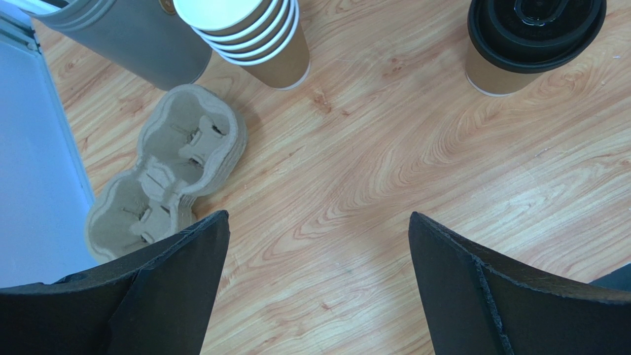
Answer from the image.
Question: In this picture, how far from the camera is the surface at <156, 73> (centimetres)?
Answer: ~37.5 cm

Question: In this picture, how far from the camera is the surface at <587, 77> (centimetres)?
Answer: ~30.2 cm

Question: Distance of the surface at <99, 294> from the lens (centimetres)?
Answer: ~6.2 cm

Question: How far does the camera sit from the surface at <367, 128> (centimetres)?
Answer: ~34.8 cm

